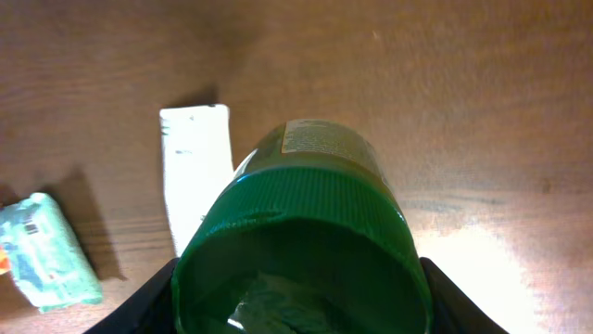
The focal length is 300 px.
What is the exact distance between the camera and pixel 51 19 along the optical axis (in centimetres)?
28.3

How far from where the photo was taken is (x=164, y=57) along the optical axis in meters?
0.281

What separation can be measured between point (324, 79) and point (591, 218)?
278 mm

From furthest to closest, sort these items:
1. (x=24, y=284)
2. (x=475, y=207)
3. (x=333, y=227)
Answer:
(x=24, y=284)
(x=475, y=207)
(x=333, y=227)

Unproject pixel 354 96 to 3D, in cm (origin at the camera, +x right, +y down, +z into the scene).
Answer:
(5.5, -6.4, 27.2)

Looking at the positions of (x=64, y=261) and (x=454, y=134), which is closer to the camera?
(x=454, y=134)

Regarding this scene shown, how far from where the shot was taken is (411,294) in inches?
2.64

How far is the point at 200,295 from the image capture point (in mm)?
72

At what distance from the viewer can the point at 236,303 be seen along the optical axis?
0.072 m

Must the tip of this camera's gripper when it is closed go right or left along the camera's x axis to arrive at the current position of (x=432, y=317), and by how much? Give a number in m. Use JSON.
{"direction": "right", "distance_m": 0.033}

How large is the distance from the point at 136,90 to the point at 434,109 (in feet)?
0.917

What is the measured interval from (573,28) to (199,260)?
1.104 ft

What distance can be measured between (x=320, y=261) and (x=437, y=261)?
27.8 centimetres

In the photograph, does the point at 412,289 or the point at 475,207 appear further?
the point at 475,207

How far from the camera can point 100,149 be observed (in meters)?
0.304

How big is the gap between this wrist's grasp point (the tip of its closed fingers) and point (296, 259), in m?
0.032

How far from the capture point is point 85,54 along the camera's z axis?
0.940ft

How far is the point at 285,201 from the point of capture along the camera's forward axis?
0.067m

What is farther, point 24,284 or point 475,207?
point 24,284

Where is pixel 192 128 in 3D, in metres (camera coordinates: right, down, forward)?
(-0.090, -0.033, 0.266)

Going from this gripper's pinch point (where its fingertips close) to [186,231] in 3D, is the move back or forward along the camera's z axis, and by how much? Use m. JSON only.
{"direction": "forward", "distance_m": 0.180}

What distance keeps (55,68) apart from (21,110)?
6.0 centimetres

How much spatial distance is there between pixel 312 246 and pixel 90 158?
0.324m

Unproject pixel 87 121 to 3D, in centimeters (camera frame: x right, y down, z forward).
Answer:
(-20.7, -4.5, 30.0)

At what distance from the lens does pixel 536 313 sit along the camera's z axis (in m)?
0.299

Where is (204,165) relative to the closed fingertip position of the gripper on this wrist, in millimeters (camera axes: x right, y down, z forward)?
(-79, -35, 170)

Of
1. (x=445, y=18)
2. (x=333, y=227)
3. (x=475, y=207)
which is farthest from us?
(x=475, y=207)
